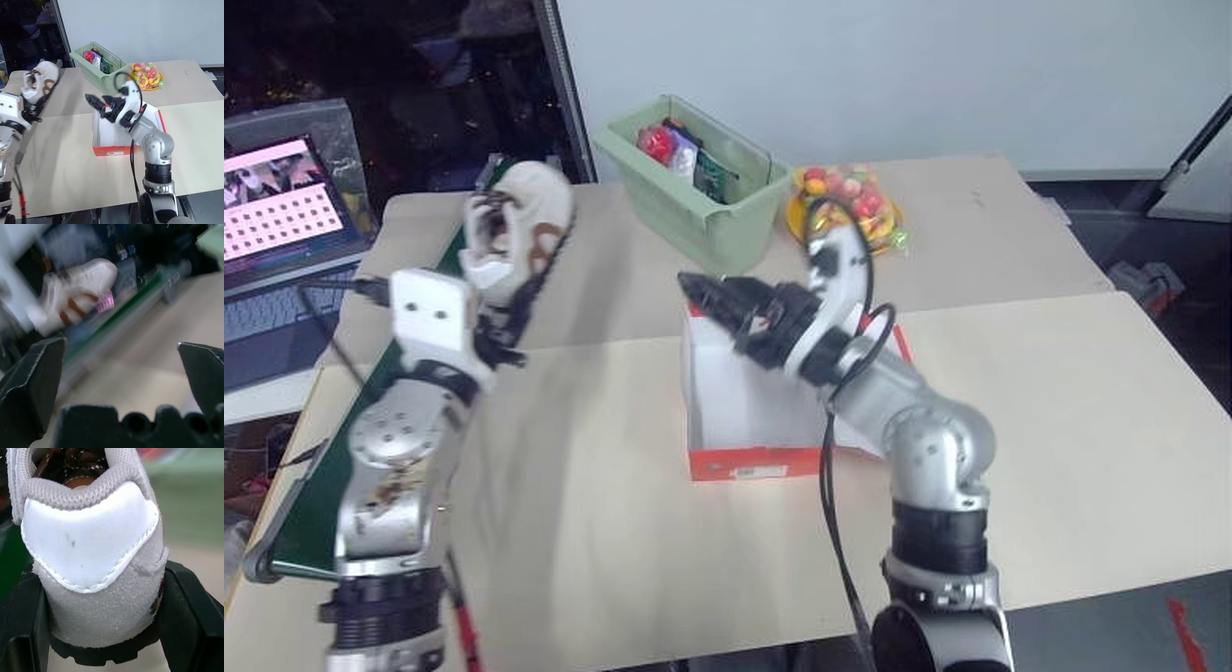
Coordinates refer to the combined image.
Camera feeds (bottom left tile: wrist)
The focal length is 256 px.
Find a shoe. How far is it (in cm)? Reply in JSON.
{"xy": [86, 552], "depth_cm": 6.4}
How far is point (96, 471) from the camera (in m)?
0.08
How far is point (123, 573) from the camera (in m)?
0.07
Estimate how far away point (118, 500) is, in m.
0.06
